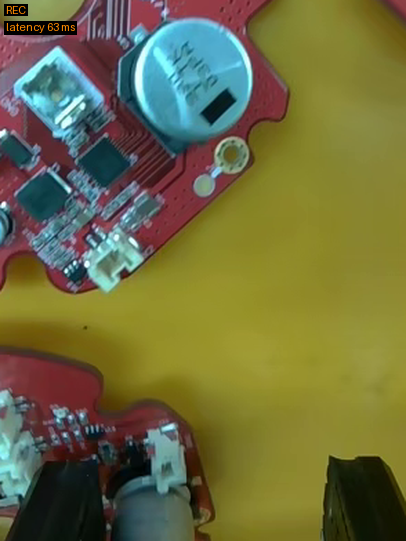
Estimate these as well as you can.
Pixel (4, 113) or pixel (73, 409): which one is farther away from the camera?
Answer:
pixel (73, 409)
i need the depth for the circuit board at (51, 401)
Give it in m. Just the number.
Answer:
0.105
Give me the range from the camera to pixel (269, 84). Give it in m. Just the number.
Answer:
0.088
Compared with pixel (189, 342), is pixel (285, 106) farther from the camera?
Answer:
No
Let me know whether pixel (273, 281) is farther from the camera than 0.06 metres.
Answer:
Yes
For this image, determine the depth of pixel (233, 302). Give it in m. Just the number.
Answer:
0.109
